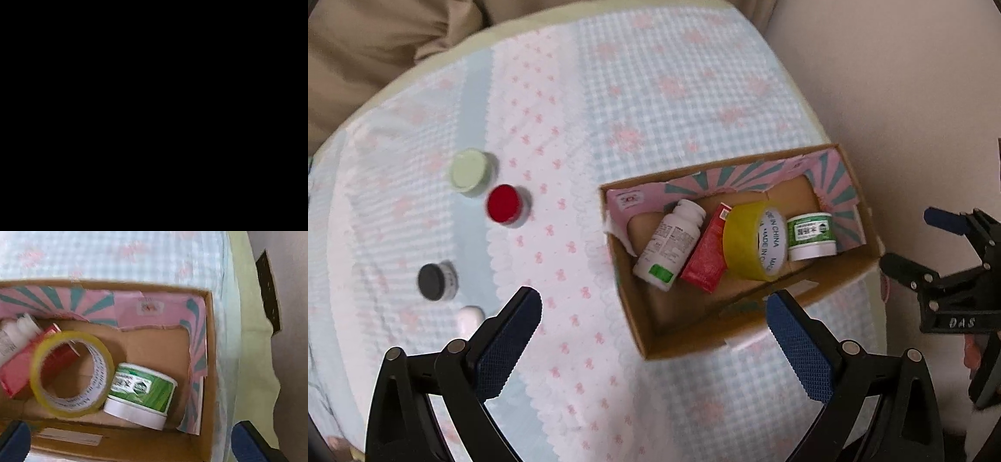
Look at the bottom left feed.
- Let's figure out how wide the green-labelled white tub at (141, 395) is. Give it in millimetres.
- about 64mm
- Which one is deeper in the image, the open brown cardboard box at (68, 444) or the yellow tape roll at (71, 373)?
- the yellow tape roll
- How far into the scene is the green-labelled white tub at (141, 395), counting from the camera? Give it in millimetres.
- about 229mm
